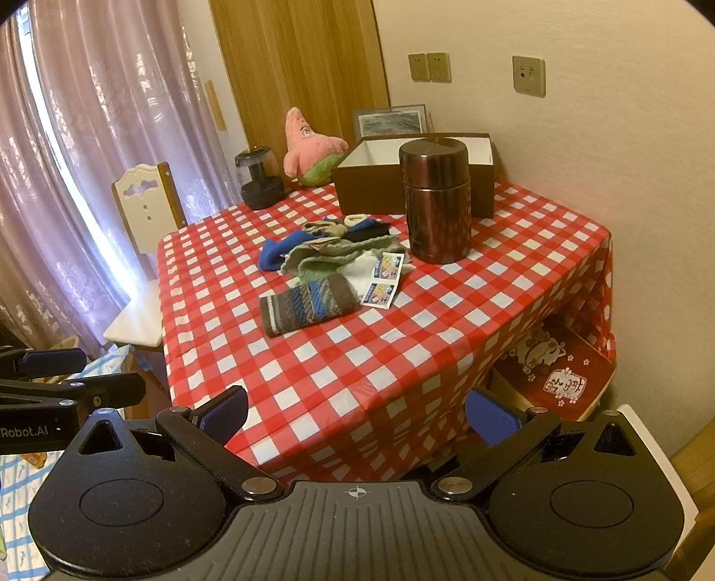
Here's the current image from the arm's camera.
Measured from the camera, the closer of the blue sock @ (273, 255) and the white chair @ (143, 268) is the blue sock.
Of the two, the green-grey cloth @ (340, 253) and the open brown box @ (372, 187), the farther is the open brown box.
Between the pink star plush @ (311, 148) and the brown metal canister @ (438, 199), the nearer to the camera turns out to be the brown metal canister.
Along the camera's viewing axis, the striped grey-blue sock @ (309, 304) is 507 mm out.
